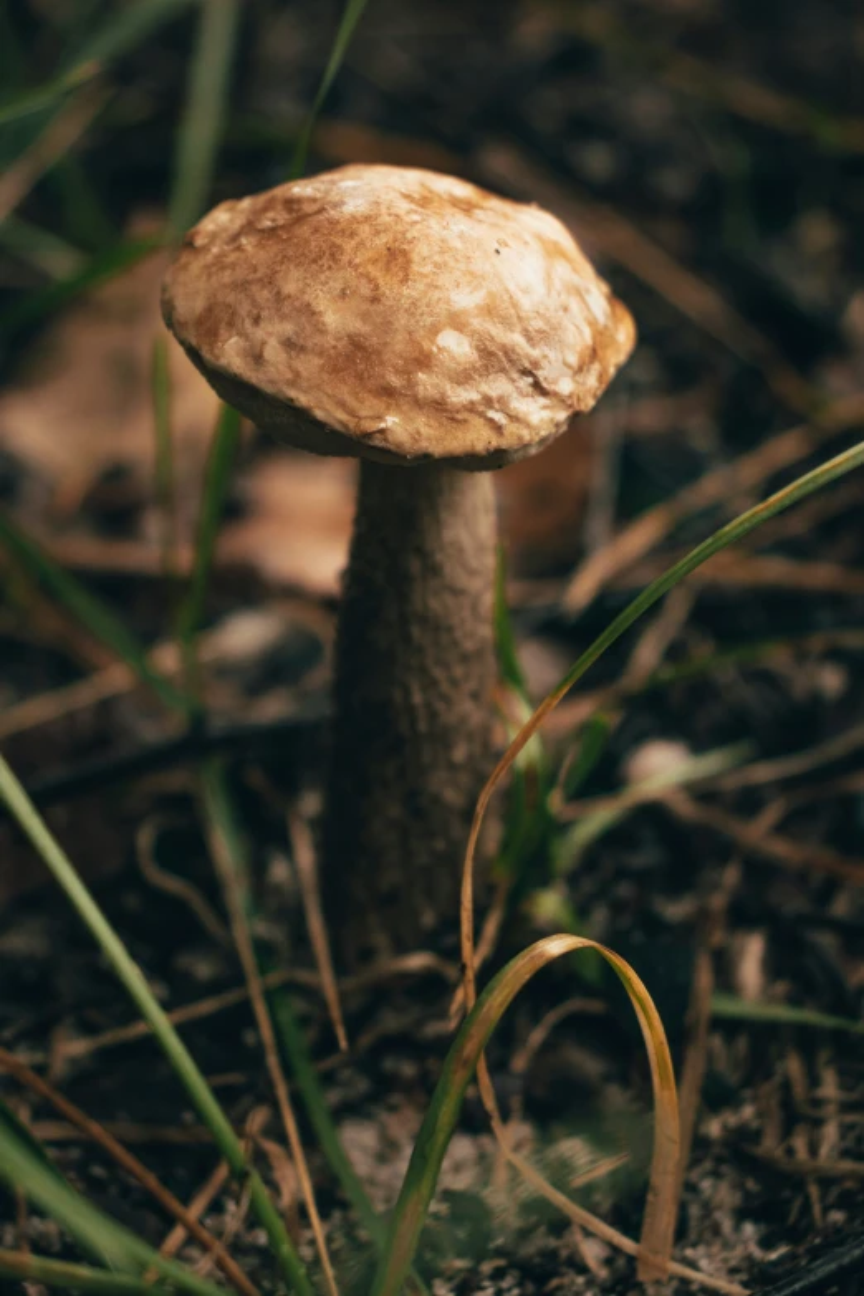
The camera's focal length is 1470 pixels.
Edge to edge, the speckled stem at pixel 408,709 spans 23 mm.
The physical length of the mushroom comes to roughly 96 mm.
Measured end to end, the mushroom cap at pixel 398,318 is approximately 55 mm.
